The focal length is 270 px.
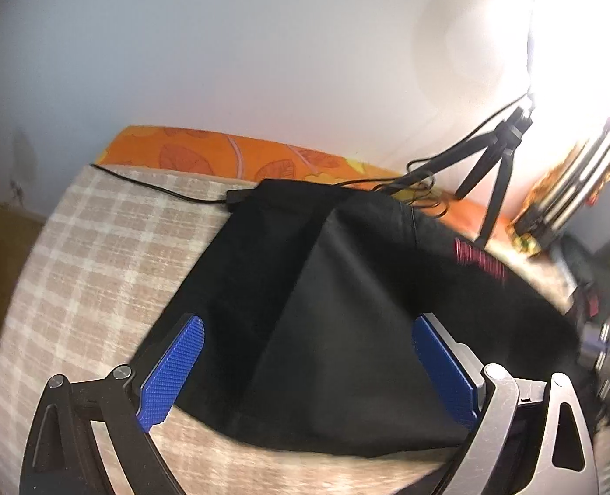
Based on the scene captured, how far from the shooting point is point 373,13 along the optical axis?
19.1cm

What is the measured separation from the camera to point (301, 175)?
30.8cm

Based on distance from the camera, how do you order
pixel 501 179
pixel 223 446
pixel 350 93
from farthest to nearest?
pixel 350 93
pixel 501 179
pixel 223 446

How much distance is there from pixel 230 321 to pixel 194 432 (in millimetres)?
92

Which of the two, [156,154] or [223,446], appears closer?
[223,446]

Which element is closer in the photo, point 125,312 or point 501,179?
point 125,312

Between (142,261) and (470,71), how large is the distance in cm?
39.8

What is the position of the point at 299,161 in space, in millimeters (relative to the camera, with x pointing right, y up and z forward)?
(-7, 106, 323)

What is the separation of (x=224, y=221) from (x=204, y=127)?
0.166 meters

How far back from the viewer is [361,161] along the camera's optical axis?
34.8 centimetres

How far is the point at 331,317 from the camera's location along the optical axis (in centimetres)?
20.2

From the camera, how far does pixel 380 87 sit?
0.265 meters

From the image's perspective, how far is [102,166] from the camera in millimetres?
249

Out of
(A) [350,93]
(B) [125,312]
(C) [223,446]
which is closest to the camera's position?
(C) [223,446]

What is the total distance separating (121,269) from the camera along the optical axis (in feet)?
0.646

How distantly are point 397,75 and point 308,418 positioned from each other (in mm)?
343

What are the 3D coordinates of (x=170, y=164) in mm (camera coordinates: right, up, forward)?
(-158, 95, 278)

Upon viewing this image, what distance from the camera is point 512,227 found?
1.221 feet

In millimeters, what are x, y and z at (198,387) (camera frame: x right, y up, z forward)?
(-76, -100, 164)

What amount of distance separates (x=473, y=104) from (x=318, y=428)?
37.9cm

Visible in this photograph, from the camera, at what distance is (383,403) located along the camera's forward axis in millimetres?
174

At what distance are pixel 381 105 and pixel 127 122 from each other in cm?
35.7

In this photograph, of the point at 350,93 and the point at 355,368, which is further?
the point at 350,93
